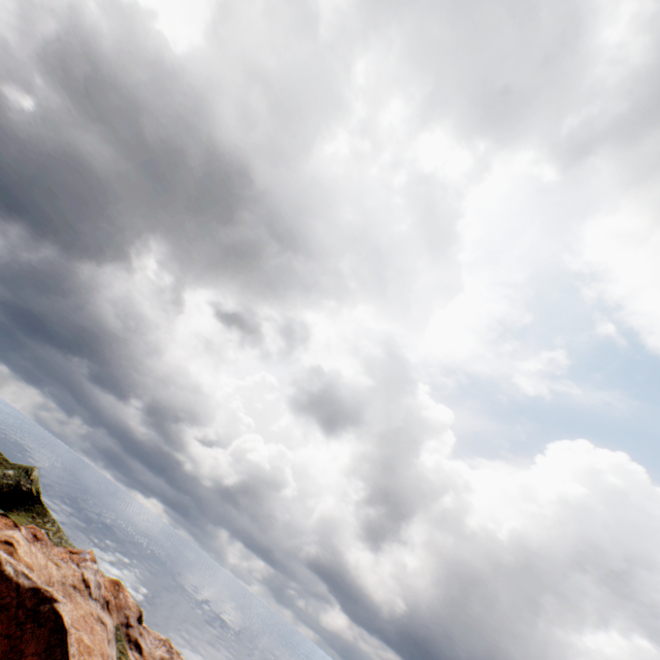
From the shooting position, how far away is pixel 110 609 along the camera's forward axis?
111 feet

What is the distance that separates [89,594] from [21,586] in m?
11.3

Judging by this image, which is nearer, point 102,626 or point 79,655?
point 79,655

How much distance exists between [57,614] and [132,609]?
755 inches

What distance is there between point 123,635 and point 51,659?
17.4 metres

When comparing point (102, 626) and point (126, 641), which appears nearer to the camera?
point (102, 626)

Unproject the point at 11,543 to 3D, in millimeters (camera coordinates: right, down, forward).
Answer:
(-24147, 16241, 25047)

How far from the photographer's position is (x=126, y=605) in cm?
3638

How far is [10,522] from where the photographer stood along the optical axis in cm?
2820

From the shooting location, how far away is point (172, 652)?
3922cm

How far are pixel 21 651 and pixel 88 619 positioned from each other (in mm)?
9793

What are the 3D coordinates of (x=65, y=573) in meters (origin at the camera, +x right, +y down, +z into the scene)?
(-23.57, 21.73, 29.41)

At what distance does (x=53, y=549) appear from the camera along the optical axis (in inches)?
1215

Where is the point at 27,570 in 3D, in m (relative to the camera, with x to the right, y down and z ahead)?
(-21.90, 17.42, 23.88)

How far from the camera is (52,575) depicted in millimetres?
27969

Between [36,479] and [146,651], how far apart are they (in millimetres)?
24360

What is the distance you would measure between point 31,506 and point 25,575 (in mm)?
21204

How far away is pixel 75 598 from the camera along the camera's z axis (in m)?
29.1

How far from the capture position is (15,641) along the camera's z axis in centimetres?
2100

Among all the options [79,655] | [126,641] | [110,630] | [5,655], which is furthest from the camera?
[126,641]

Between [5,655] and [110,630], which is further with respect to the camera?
[110,630]

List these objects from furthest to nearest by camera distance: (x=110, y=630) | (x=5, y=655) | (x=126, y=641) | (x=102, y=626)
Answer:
(x=126, y=641) → (x=110, y=630) → (x=102, y=626) → (x=5, y=655)

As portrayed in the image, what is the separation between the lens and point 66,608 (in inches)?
905
